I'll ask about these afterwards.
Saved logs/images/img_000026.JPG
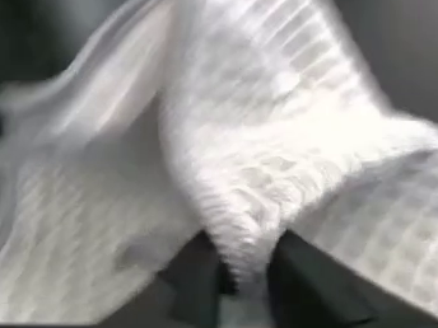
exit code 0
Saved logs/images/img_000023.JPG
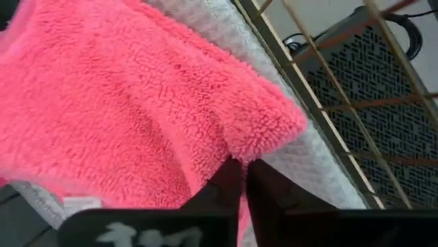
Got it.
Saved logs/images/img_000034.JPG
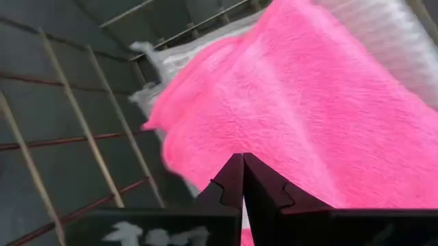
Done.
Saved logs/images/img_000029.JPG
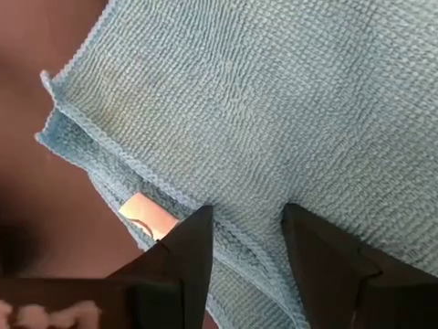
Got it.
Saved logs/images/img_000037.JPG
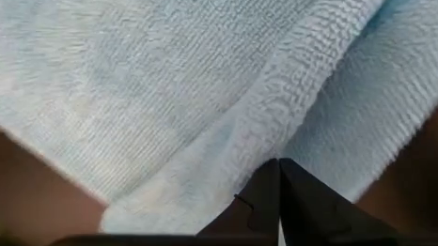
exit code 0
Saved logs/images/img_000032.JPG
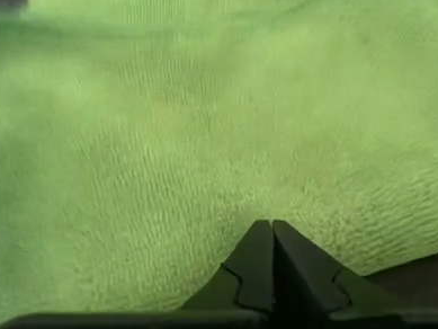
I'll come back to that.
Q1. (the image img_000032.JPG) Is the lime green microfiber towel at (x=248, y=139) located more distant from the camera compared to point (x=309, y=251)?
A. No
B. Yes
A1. B. Yes

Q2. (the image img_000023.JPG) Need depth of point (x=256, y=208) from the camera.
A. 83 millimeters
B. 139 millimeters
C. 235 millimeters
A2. A. 83 millimeters

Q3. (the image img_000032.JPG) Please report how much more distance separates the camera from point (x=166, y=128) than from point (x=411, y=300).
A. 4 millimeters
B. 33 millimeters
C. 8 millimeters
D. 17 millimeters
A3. B. 33 millimeters

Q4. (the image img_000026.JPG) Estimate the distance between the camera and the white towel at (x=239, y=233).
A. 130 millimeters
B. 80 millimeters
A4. B. 80 millimeters

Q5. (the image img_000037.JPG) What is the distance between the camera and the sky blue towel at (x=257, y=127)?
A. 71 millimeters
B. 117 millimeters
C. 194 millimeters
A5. B. 117 millimeters

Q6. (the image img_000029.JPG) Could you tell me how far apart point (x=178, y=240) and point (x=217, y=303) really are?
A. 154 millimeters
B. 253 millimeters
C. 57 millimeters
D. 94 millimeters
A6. C. 57 millimeters

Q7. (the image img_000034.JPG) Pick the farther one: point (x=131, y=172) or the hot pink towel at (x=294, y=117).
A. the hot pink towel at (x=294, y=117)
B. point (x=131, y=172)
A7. B. point (x=131, y=172)

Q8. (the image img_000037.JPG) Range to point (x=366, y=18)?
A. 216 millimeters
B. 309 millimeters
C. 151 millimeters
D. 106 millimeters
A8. D. 106 millimeters

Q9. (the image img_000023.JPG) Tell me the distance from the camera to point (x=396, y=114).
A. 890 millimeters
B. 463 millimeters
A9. B. 463 millimeters

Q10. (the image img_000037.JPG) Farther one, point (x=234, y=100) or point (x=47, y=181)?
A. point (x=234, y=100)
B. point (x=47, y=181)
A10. B. point (x=47, y=181)

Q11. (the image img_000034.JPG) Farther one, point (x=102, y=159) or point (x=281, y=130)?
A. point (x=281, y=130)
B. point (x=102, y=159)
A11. B. point (x=102, y=159)

